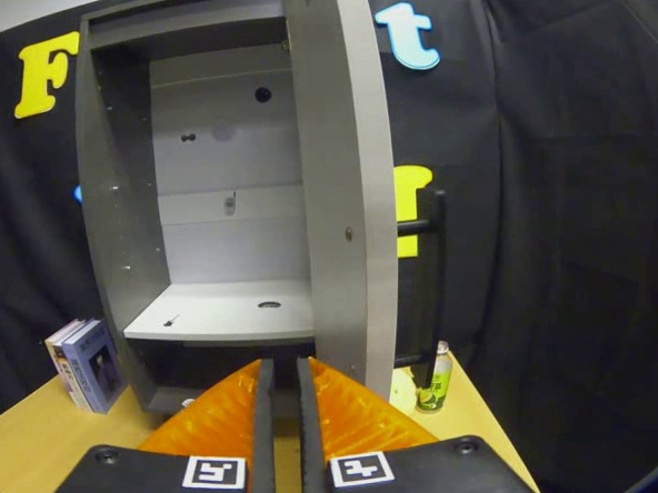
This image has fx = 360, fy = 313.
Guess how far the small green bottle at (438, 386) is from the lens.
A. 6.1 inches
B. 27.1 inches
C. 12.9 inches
B.
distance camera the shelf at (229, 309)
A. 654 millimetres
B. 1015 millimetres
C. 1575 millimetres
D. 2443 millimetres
A.
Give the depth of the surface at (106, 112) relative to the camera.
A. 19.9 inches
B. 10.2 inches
A.
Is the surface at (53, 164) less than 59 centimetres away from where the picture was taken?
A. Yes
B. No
B.
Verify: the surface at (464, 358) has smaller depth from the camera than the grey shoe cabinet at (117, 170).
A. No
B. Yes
A.
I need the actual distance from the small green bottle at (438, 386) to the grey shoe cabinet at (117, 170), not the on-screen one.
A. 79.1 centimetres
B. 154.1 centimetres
A.
